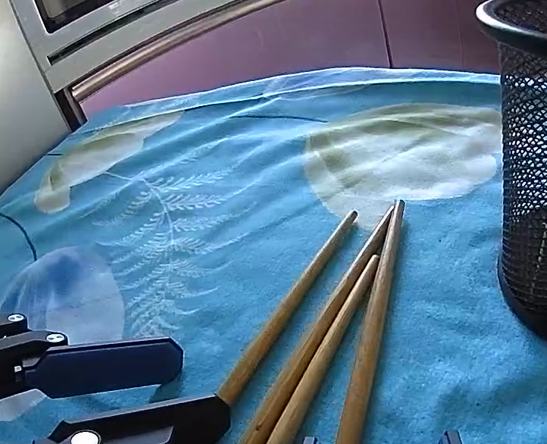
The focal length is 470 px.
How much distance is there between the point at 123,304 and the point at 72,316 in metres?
0.04

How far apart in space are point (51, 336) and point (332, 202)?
142mm

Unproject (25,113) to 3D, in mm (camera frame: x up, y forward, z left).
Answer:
(157, 535, 325)

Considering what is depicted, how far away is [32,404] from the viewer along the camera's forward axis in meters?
0.19

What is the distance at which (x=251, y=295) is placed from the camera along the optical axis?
0.635ft

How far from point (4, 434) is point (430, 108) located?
298 mm

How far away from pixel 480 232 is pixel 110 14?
891 millimetres

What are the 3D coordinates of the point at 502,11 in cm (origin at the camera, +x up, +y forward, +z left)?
(6.8, 11.9, -6.3)

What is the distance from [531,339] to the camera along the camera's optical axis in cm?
13.0

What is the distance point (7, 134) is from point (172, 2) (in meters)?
0.38

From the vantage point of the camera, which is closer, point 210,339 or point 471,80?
point 210,339

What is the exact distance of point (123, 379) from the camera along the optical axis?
159mm

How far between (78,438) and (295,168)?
19.4cm

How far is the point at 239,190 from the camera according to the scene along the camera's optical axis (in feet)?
0.88

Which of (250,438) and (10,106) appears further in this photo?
(10,106)

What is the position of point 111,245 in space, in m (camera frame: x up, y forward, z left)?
(-0.010, 0.273, 0.099)

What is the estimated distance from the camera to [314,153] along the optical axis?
274mm

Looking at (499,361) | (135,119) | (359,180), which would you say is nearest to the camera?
(499,361)

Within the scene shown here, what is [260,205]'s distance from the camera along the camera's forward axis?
24.8cm

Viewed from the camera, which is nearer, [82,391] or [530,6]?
[530,6]

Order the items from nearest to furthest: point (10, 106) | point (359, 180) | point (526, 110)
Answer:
point (526, 110), point (359, 180), point (10, 106)

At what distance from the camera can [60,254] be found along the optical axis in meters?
0.29

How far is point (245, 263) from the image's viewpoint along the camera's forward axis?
0.21 meters
